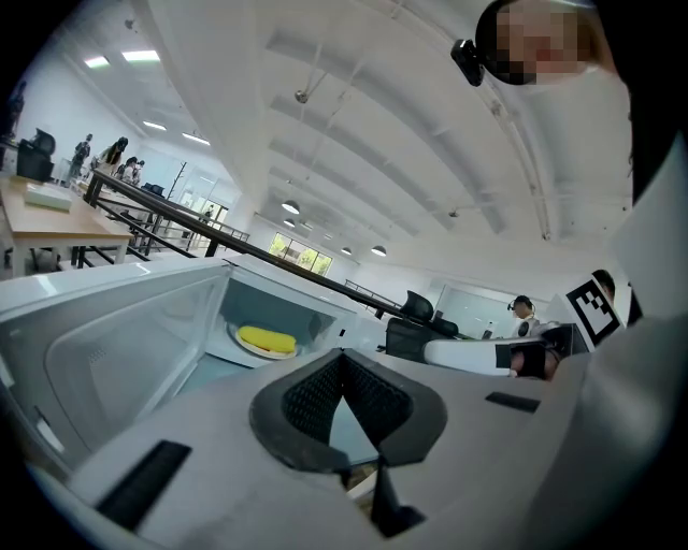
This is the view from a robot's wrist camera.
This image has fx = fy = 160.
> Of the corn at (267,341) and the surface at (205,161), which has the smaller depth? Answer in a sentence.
I'd say the corn at (267,341).
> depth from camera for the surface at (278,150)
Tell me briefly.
Roughly 3.82 m.
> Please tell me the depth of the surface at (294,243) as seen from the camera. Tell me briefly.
Close to 5.99 m.
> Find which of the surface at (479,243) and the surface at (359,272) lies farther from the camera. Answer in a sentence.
The surface at (359,272) is more distant.
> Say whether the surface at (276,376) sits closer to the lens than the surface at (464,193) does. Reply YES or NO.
YES.
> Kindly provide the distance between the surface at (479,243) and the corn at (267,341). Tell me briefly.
Somewhere around 5.80 m.
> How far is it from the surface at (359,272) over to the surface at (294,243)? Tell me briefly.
Just about 2.79 m.
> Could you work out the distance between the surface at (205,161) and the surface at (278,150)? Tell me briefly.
About 2.06 m.
